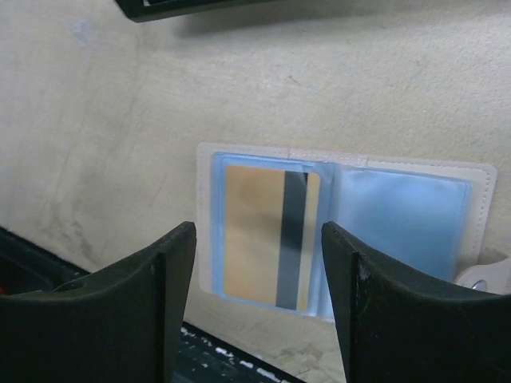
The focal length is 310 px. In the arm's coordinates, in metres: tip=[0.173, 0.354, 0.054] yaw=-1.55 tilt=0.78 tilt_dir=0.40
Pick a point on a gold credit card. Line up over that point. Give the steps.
Gold credit card: pixel (270, 203)
Going straight down, the gripper lands at: (282, 210)
Error right in the image ≈ -0.008 m
Error up in the image ≈ 0.004 m
Image right, in the arm's axes = (cos(yaw), sin(yaw)) = (cos(-1.55), sin(-1.55)) = (0.021, -1.000)
Image up, in the arm's axes = (-sin(yaw), cos(yaw)) = (1.000, 0.021)
Move = error right × image right + error up × image up = -0.008 × (0.021, -1.000) + 0.004 × (1.000, 0.021) = (0.004, 0.008) m
Target = tip + move = (0.173, 0.354) + (0.004, 0.008) = (0.177, 0.362) m
Length of the move = √(0.004² + 0.008²) = 0.009 m
Lined up to begin with (within 0.02 m)? 0.009 < 0.02, so yes
